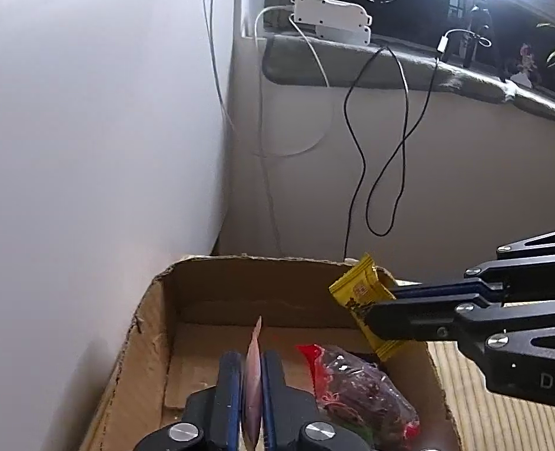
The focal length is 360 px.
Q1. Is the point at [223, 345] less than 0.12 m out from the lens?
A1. nope

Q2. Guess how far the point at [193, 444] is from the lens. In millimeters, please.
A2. 69 mm

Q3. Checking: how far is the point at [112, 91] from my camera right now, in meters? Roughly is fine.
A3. 0.21 m

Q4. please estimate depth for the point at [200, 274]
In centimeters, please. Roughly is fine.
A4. 25 cm

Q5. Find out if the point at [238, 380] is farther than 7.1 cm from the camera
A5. yep

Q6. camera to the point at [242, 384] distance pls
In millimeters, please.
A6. 103 mm

